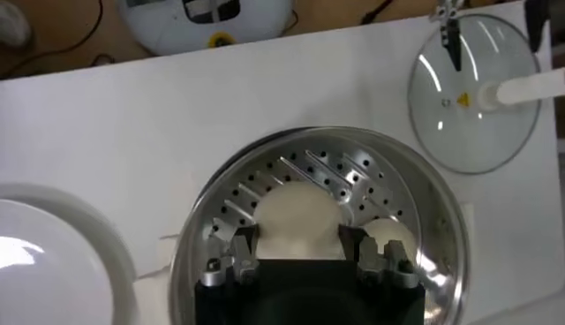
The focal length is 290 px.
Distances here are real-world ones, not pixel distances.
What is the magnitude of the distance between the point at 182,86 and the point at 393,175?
0.33 m

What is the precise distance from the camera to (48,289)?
0.42 metres

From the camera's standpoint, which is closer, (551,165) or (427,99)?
(427,99)

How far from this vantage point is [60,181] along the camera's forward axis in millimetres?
416

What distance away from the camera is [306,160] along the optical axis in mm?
329

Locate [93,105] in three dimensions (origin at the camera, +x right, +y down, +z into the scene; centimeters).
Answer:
(-28.0, -8.5, 41.7)

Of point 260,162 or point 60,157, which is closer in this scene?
point 260,162

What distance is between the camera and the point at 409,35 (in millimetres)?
513

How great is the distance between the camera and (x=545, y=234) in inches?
23.98

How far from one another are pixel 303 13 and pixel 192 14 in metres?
0.48

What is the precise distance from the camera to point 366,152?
0.34 m

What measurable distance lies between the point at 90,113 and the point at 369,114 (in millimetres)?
441

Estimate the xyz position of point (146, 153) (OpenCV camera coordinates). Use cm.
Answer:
(-21.1, -1.6, 43.8)

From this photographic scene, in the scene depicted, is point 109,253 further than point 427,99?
No

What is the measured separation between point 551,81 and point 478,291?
16.18 inches

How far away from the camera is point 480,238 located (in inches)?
22.65

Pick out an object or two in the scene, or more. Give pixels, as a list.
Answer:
- baozi [298, 215]

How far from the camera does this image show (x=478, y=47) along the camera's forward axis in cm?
53.4
